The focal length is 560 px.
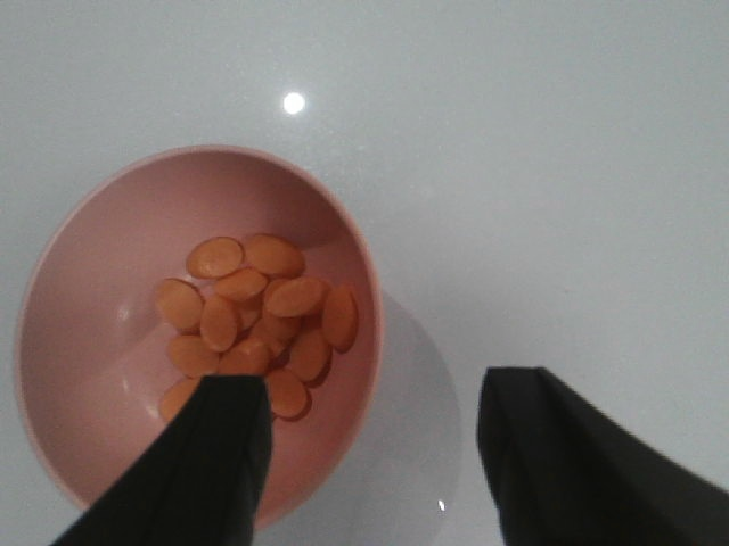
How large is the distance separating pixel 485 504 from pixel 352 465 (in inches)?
2.16

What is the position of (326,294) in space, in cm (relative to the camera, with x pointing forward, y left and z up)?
(23.0, 1.4, -1.4)

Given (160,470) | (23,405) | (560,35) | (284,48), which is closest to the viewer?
(160,470)

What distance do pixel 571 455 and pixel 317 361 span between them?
149 mm

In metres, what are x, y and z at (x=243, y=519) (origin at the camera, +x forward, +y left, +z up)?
(0.085, 0.018, -0.039)

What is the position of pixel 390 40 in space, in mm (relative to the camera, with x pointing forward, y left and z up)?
(268, -14, 105)

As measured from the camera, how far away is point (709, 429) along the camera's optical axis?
21.3 cm

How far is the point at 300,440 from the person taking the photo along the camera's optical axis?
217mm

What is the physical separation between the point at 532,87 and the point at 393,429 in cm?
16.1

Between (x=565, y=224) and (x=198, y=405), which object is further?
(x=565, y=224)

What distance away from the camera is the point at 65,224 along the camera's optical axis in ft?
0.69

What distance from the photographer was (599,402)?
221mm

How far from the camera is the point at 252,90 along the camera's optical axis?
0.903ft

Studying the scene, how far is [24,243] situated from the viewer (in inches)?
11.03

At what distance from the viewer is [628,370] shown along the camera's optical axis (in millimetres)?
222

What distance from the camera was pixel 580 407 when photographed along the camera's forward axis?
3.62 inches

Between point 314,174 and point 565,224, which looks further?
point 314,174

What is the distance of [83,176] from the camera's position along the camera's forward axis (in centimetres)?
28.2

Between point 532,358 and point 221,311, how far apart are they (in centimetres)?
13.1

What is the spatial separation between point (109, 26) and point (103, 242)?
0.471ft

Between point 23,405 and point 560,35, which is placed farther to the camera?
point 560,35

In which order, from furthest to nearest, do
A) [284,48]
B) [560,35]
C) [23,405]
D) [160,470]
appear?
[284,48], [560,35], [23,405], [160,470]

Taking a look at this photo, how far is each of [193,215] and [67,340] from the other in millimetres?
69
